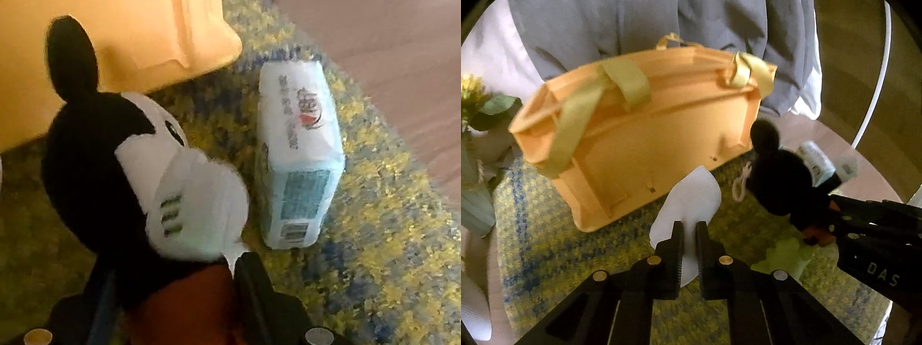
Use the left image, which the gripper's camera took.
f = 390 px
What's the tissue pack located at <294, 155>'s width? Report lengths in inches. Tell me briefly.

In reality, the tissue pack located at <294, 155> is 1.2 inches wide.

